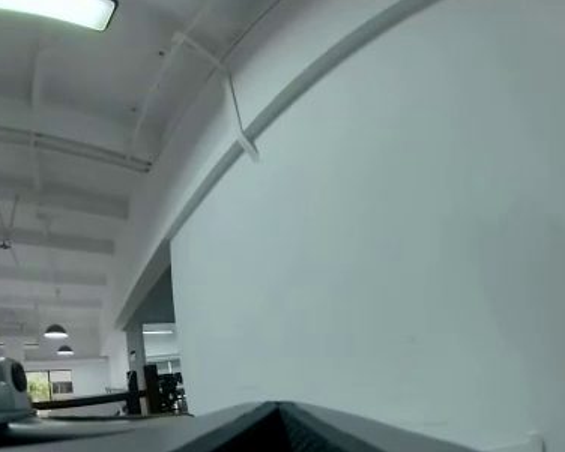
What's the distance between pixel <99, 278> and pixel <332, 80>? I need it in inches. 210.0
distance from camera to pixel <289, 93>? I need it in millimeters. 920
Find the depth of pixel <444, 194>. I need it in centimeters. 45.2
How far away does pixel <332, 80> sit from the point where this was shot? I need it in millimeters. 795
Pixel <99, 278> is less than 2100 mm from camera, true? No.
